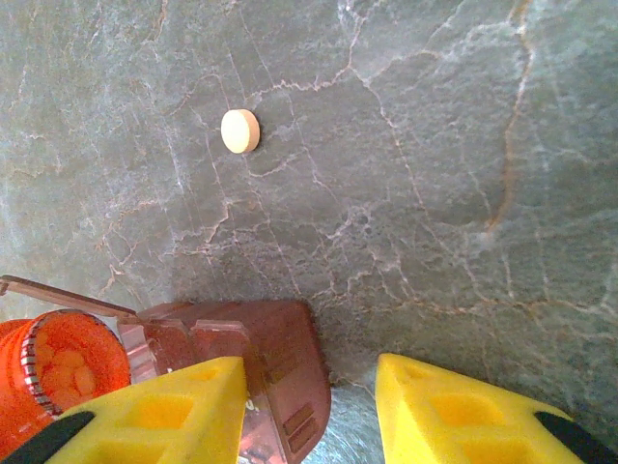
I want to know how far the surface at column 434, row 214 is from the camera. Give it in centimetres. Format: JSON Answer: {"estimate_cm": 7.5}
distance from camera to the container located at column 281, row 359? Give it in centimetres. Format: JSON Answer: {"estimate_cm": 9.5}
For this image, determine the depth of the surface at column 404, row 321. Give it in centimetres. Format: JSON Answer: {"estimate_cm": 8.6}
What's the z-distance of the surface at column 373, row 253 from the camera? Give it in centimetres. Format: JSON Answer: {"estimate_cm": 8.7}
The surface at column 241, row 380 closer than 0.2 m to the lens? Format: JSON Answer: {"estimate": true}
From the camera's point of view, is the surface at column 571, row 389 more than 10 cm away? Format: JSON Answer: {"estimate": false}
